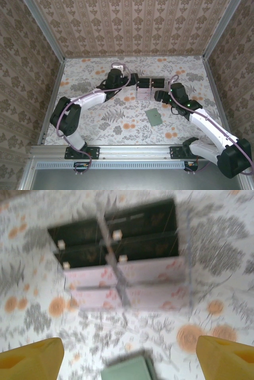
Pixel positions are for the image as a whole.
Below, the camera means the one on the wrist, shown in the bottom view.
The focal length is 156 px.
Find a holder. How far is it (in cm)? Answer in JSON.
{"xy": [121, 275], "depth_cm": 22.5}
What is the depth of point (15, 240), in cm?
45.1
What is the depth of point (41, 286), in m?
0.355
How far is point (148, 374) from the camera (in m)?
0.211
